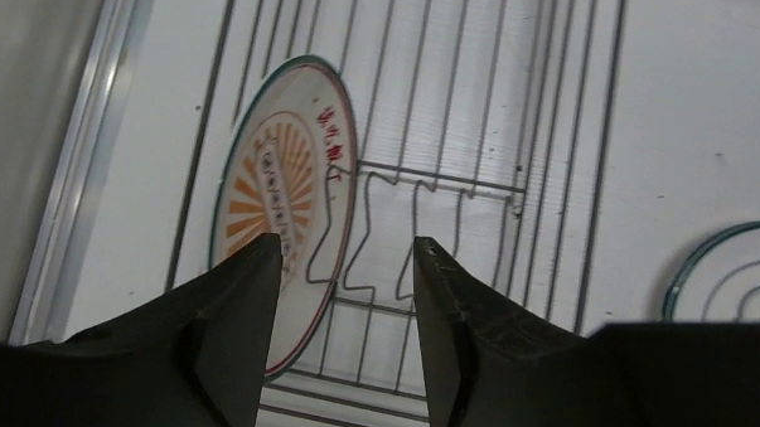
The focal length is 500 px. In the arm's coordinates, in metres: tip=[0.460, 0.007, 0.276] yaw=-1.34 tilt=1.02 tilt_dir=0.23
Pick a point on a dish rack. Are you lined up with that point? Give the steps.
Dish rack: at (463, 6)
Spot straight below the gripper: (362, 255)
Gap right in the picture ≈ 0.088 m
Gap up in the picture ≈ 0.212 m
Picture right, in the arm's axes = (cos(yaw), sin(yaw)) = (cos(-1.34), sin(-1.34)) = (0.229, -0.973)
Picture up, in the arm's axes = (-sin(yaw), cos(yaw)) = (0.973, 0.229)
Move = gap right × picture right + gap up × picture up = 0.088 × (0.229, -0.973) + 0.212 × (0.973, 0.229) = (0.226, -0.037) m
New position = tip + move = (0.460, 0.007) + (0.226, -0.037) = (0.686, -0.030) m
Length of the move = √(0.226² + (-0.037)²) = 0.229 m
Lined up (within 0.02 m)? 0.229 ≥ 0.02, so no
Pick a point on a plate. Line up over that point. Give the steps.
Plate: at (289, 174)
Spot straight below the gripper: (362, 255)
Gap right in the picture ≈ -0.042 m
Gap up in the picture ≈ 0.048 m
Picture right, in the arm's axes = (cos(yaw), sin(yaw)) = (cos(-1.34), sin(-1.34)) = (0.229, -0.973)
Picture up, in the arm's axes = (-sin(yaw), cos(yaw)) = (0.973, 0.229)
Move = gap right × picture right + gap up × picture up = -0.042 × (0.229, -0.973) + 0.048 × (0.973, 0.229) = (0.037, 0.052) m
New position = tip + move = (0.460, 0.007) + (0.037, 0.052) = (0.497, 0.059) m
Length of the move = √(0.037² + 0.052²) = 0.064 m
Lined up before moving (within 0.02 m)? 0.064 ≥ 0.02, so no
